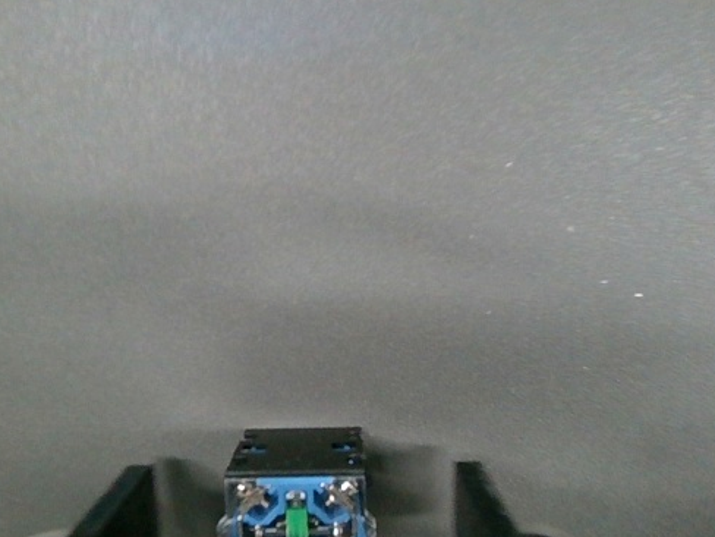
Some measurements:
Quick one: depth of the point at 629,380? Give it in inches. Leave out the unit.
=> 6.2
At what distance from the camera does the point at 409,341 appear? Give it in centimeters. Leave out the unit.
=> 15.3
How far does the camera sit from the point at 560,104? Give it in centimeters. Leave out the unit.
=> 14.6
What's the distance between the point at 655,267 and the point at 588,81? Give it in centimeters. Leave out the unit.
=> 5.2
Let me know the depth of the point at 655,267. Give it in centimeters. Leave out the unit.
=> 15.3
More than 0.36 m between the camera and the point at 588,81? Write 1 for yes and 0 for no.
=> 0
